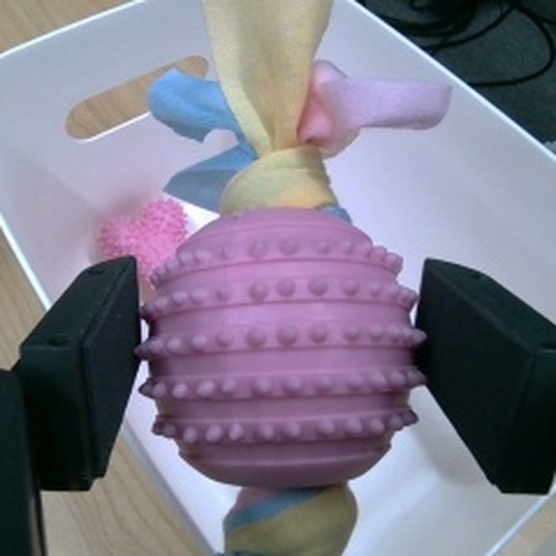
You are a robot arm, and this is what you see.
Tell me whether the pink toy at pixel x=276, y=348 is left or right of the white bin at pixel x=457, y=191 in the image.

left

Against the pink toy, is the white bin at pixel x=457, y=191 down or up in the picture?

up

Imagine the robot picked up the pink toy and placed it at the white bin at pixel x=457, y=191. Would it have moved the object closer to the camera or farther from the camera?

farther

